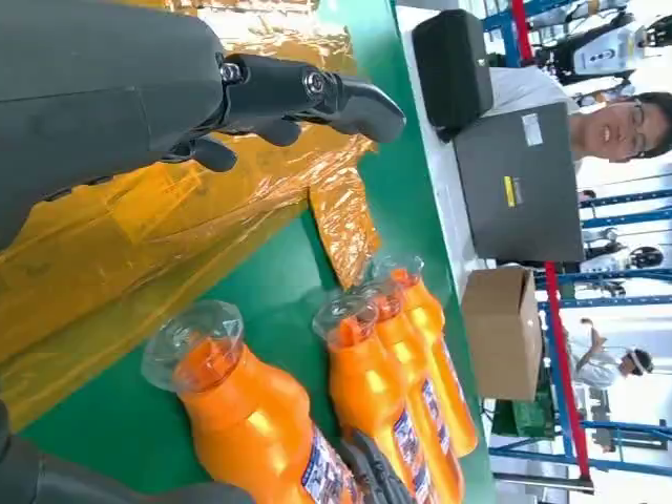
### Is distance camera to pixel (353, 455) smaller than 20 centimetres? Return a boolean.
False

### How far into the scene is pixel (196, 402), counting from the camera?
~23.5 centimetres.

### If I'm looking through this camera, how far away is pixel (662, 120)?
~115.1 centimetres.

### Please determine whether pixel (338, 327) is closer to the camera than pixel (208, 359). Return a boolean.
False

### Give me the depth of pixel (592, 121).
~121.4 centimetres.

